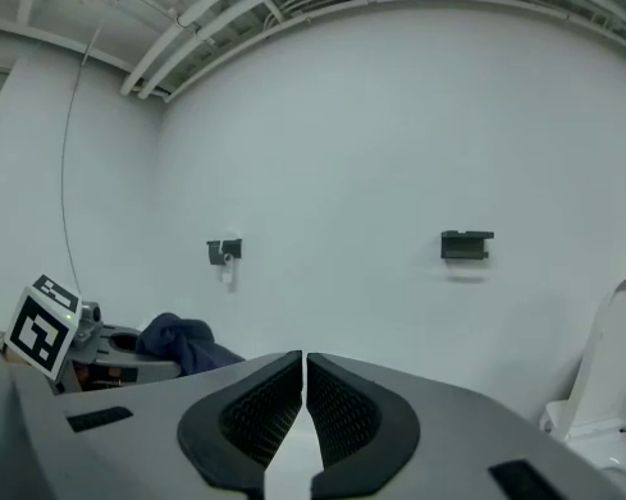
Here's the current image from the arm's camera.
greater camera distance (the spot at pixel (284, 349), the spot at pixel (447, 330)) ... spot at pixel (284, 349)
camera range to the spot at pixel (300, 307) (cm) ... 87.3
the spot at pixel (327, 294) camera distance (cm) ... 82.4
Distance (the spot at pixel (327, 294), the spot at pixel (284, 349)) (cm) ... 38.4
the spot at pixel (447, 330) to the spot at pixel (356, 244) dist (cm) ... 50.5
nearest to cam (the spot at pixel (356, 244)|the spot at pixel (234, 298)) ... spot at pixel (356, 244)
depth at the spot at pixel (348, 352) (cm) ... 78.6
